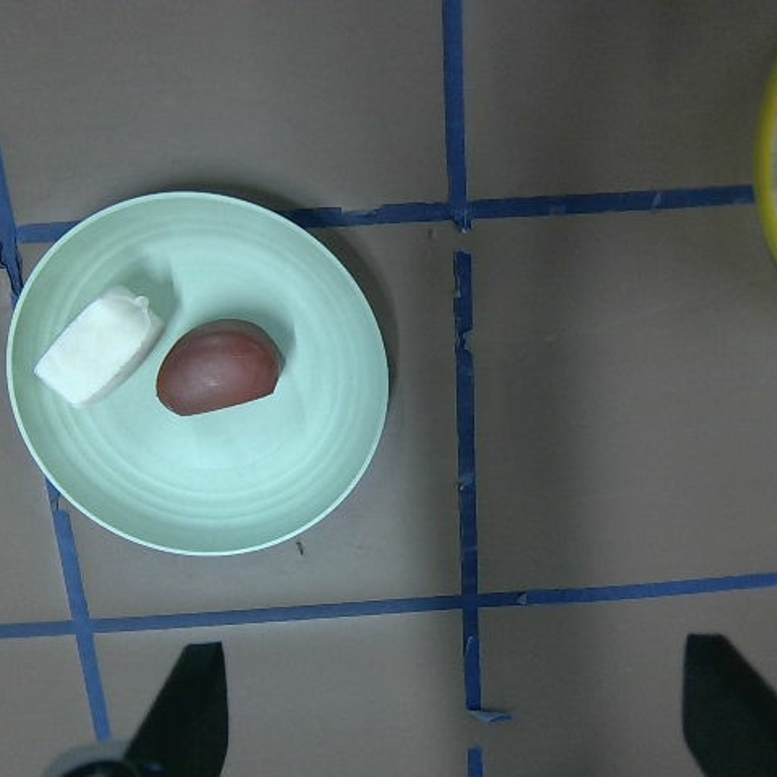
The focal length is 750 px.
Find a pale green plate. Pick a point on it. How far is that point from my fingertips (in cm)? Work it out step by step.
Where the fingertips would meet: pixel (449, 660), depth ≈ 16.0 cm
Pale green plate: pixel (233, 478), depth ≈ 43.8 cm
Ahead = object depth - fingertip depth = 43.8 - 16.0 = 27.8 cm
Right of the fingertips ≈ -10.4 cm
Down from the fingertips ≈ -0.7 cm
Straight-line distance = √(ahead² + right² + down²) = √(27.8² + (-10.4)² + (-0.7)²) = 29.7 cm
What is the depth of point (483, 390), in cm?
43.3
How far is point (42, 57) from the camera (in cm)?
37.4
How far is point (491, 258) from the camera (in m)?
0.41
